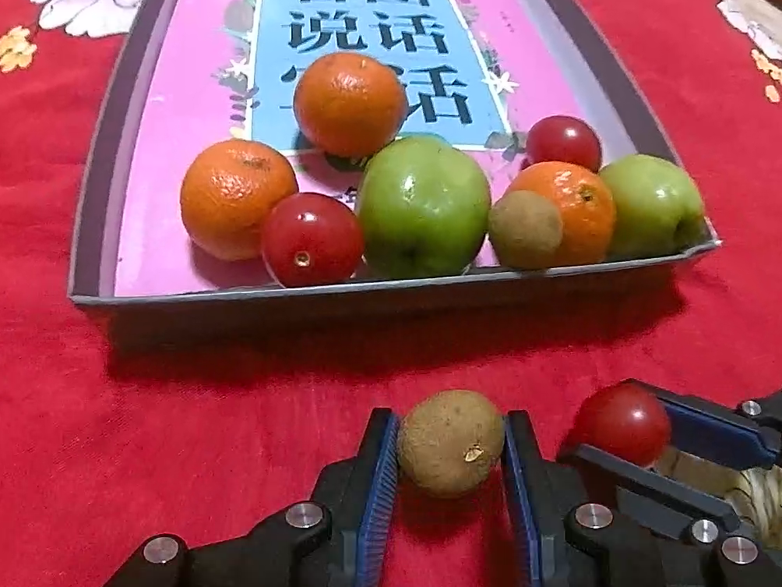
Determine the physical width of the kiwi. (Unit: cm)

About 2.5 cm across.

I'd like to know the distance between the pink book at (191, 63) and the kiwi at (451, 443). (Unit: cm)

About 20.2 cm apart.

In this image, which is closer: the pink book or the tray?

Closer: the tray

